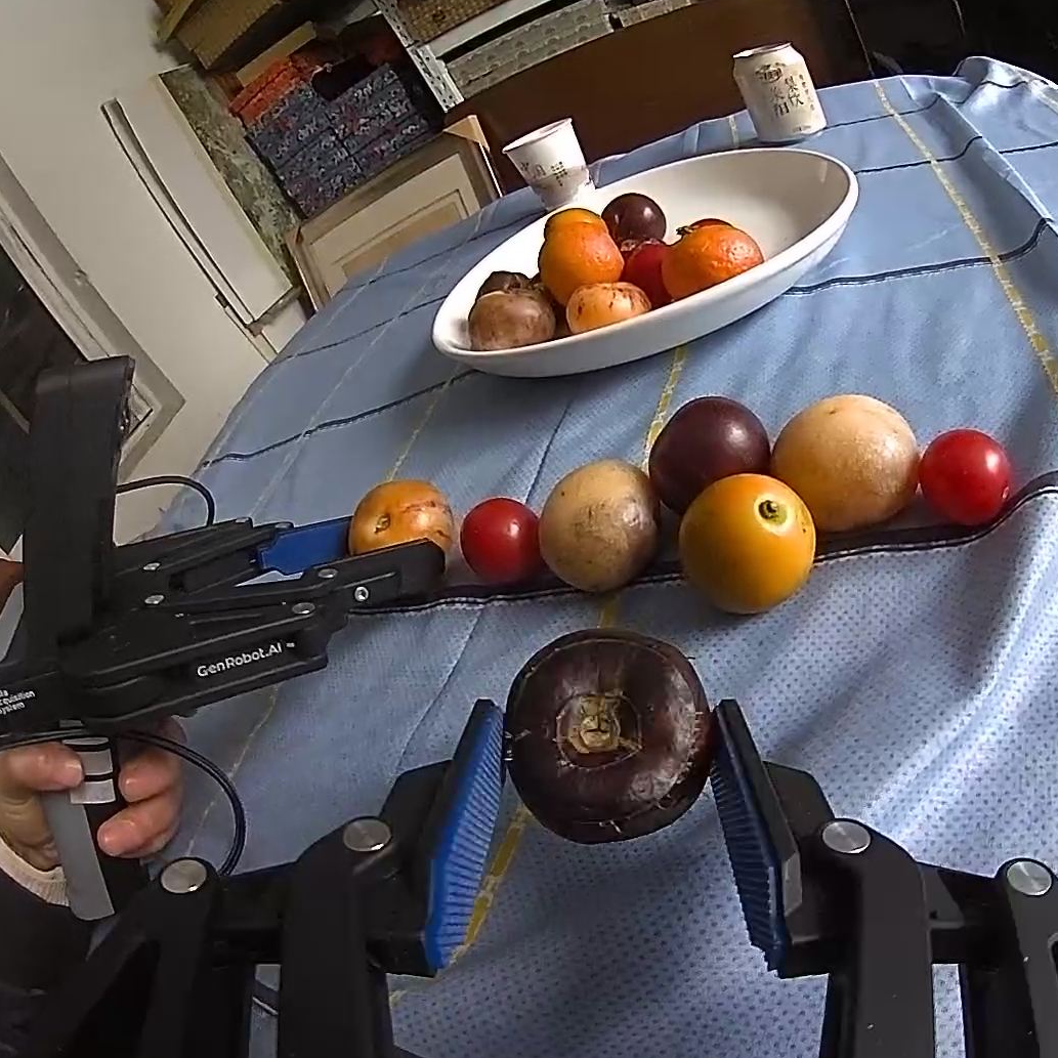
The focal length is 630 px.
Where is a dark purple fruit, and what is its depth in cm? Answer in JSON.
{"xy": [710, 439], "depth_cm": 18.3}
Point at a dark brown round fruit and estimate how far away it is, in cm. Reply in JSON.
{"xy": [607, 735], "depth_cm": 11.4}
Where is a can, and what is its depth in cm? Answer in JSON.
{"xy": [772, 79], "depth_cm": 40.5}
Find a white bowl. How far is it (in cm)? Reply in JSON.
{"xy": [790, 199], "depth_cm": 33.0}
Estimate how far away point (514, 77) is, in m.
1.11
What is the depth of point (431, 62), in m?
1.09
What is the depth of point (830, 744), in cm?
13.7
